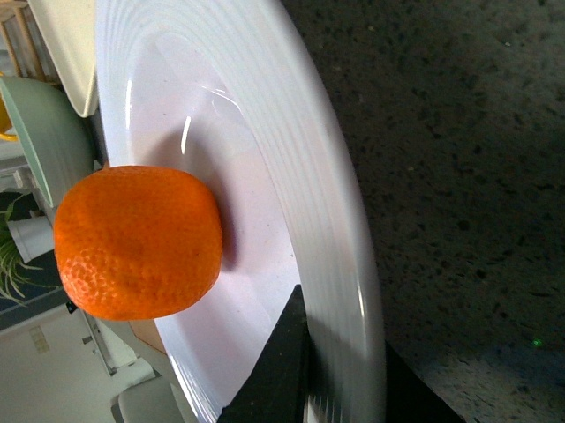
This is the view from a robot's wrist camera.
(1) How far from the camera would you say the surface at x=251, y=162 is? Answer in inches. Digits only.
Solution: 5.1
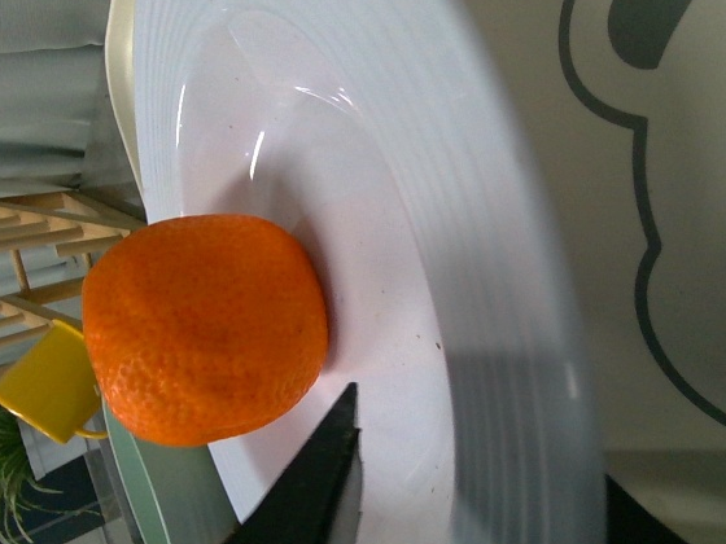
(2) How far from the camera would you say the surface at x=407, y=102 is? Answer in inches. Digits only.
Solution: 2.7
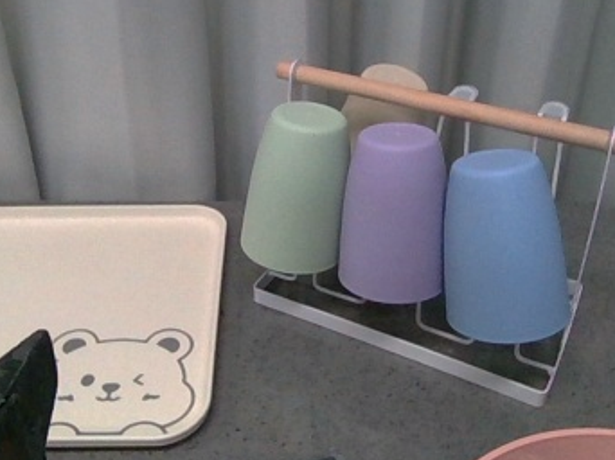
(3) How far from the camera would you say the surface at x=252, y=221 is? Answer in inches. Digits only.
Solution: 20.5
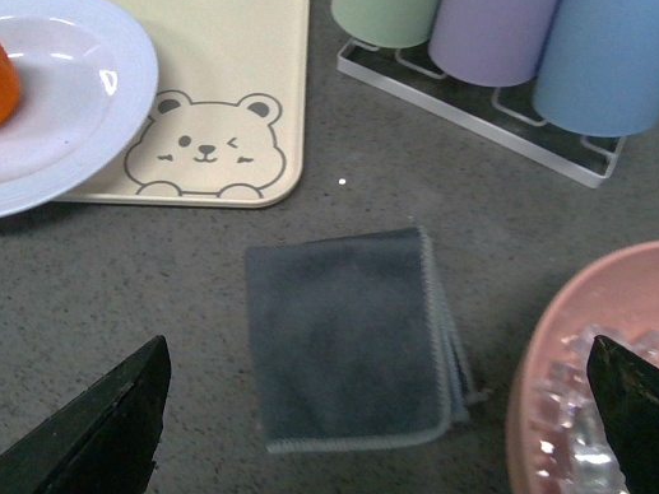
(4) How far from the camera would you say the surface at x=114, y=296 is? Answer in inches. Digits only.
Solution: 12.3
